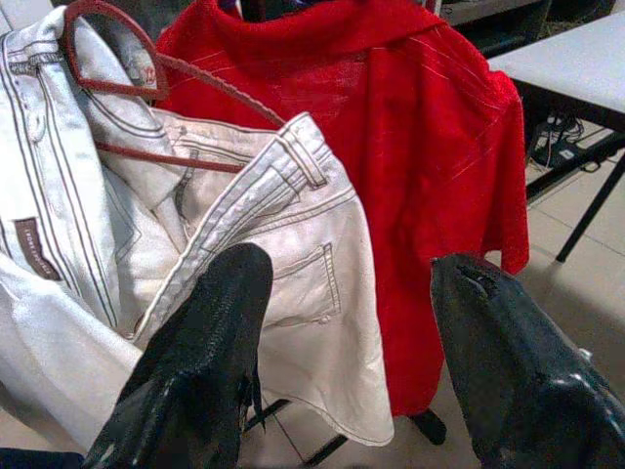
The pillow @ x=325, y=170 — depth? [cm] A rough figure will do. No pillow in view
